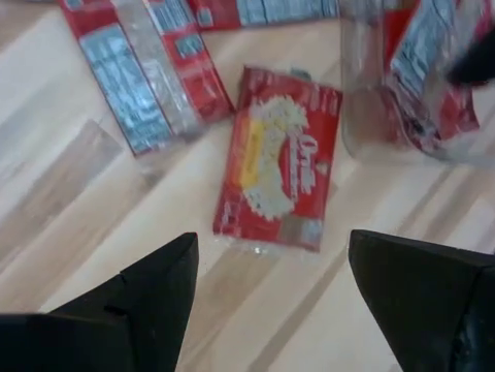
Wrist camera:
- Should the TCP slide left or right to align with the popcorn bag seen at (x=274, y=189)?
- Right, that's it.
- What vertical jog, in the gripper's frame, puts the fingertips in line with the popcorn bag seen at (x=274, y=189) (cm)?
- The gripper should go 5.8 cm down.
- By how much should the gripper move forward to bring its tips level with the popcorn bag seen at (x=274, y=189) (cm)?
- 21.4 cm ahead.
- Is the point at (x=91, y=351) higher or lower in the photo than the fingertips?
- In the photo, the point at (x=91, y=351) appears lower than the fingertips.
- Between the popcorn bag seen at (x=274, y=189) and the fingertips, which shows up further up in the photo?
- The popcorn bag seen at (x=274, y=189) is further up in the photo.
